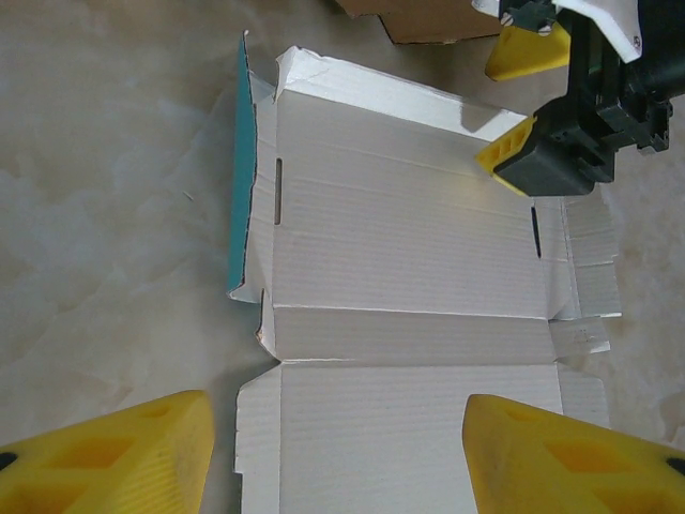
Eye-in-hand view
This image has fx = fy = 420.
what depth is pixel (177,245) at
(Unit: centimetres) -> 20.4cm
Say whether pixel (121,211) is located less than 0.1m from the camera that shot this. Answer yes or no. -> no
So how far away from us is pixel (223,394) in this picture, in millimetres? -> 195mm
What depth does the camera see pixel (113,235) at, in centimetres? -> 19.4cm
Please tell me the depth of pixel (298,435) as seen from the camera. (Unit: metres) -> 0.204m
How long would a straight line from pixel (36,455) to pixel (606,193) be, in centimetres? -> 41.5cm
